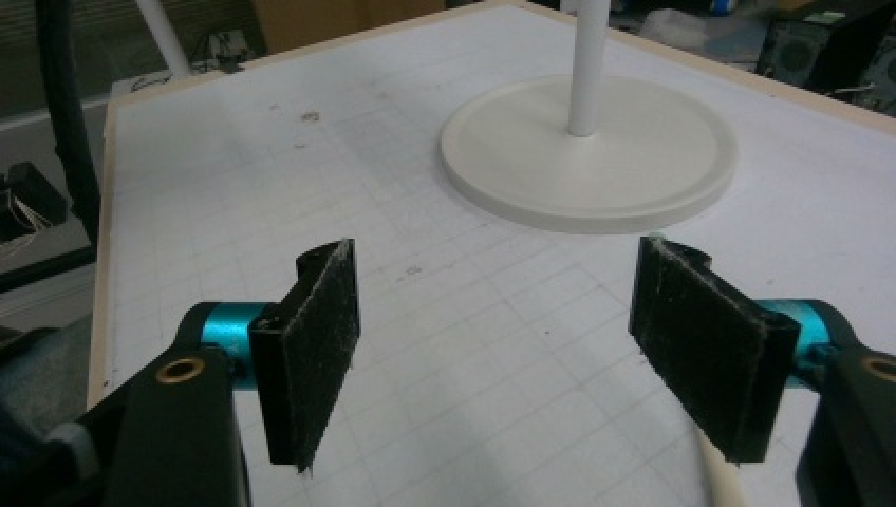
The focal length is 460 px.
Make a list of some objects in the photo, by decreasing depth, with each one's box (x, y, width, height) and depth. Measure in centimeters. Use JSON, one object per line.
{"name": "black speaker", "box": [757, 0, 139, 93], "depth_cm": 122.9}
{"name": "white round stand", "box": [442, 76, 296, 156], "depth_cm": 30.0}

